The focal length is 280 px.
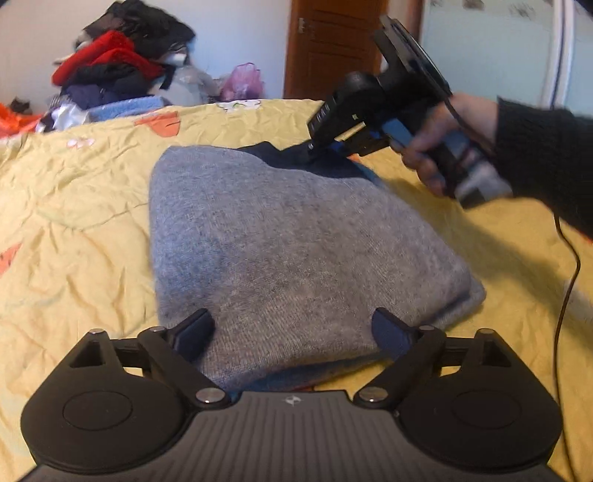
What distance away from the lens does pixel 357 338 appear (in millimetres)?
133

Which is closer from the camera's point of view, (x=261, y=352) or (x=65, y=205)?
(x=261, y=352)

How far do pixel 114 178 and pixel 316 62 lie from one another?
2.264m

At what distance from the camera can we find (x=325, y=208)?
205mm

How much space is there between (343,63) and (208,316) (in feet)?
8.377

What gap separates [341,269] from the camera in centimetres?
16.6

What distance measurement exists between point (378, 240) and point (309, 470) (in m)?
0.164

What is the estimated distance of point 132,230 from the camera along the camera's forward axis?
0.219 meters

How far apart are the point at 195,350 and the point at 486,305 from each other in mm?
209

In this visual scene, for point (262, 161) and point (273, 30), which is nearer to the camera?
point (262, 161)

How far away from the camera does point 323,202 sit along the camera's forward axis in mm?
209

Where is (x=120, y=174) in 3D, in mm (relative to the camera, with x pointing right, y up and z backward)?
(-221, 94, -300)

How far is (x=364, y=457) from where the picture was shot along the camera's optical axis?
0.040 meters

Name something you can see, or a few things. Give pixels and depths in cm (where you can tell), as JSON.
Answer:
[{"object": "yellow flowered bedsheet", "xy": [74, 208], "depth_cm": 23.6}, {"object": "folded grey sweater", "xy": [278, 230], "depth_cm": 17.5}, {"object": "brown door", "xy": [329, 48], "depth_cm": 190.3}, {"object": "pink bag", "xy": [243, 79], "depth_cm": 168.0}, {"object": "black cable", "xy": [569, 290]}]

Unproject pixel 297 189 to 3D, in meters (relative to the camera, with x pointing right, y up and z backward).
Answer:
(0.004, 0.045, -0.216)

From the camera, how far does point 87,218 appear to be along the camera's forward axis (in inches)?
8.88

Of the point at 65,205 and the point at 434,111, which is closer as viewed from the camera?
the point at 434,111

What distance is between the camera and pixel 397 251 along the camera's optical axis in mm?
179
